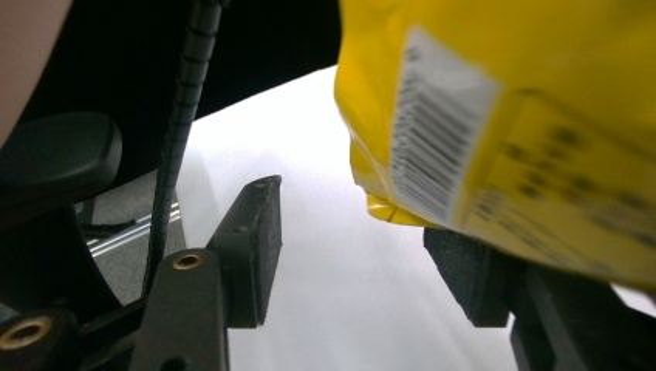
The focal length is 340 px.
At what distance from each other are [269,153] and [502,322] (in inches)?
10.08

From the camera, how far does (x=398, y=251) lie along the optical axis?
222mm

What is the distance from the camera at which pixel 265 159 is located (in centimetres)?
30.5

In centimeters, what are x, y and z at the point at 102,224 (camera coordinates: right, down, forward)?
(-78.7, 13.6, 117.2)

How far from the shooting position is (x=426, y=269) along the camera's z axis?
0.686 feet

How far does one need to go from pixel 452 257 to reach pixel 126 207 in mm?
1363

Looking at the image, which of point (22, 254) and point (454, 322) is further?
point (22, 254)

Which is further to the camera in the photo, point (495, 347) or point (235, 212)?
point (495, 347)

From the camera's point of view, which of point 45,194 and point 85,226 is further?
point 85,226

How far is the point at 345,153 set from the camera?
0.961 feet

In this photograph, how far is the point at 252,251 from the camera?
0.077m

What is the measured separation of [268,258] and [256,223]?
0.013 meters

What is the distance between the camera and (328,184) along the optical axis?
0.274 m

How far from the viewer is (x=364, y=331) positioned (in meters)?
0.192

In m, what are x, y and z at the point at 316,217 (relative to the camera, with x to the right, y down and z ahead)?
(-0.008, 0.023, 0.254)

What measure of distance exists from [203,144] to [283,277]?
0.178 m

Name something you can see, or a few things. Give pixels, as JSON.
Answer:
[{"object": "yellow bag", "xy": [495, 116]}]

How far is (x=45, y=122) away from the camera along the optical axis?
239 millimetres
